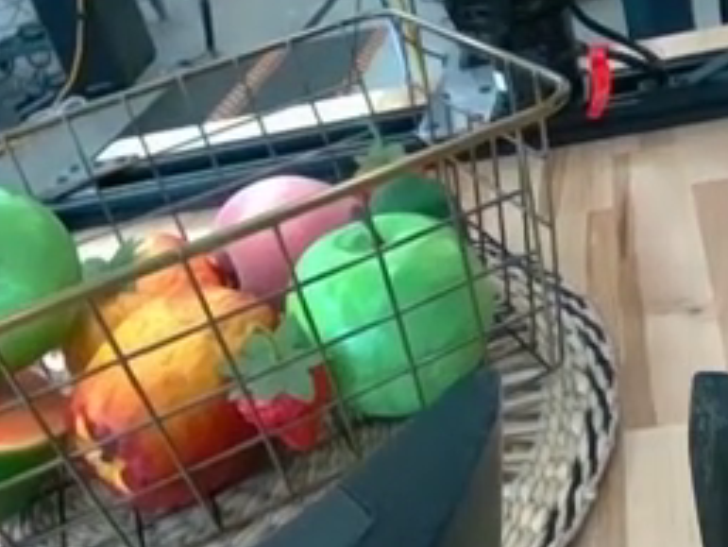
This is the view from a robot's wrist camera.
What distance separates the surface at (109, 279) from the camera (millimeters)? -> 308 mm
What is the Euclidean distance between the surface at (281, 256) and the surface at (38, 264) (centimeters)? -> 9.5 cm
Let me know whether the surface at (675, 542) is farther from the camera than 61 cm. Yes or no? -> no
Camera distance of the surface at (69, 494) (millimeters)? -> 403 mm
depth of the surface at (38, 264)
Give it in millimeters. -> 389 mm
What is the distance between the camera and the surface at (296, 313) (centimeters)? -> 36.7 cm
